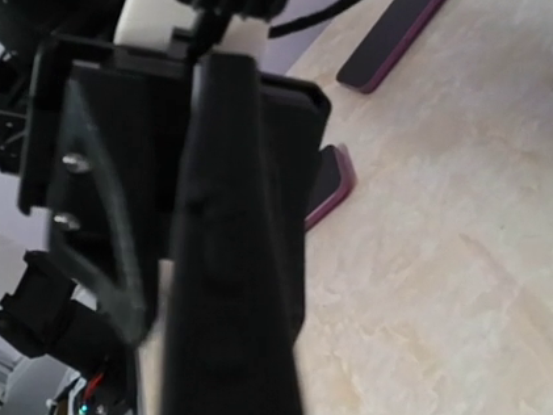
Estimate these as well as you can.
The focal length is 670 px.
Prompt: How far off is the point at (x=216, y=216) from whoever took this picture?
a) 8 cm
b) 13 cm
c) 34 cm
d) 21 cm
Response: a

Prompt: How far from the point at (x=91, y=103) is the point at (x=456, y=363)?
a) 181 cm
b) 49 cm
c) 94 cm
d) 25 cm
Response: d

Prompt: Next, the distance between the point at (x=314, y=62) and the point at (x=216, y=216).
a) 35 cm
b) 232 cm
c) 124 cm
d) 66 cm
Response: d

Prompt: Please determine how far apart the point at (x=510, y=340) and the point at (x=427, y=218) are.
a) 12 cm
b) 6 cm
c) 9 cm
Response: a

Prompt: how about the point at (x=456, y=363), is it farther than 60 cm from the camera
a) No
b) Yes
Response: a

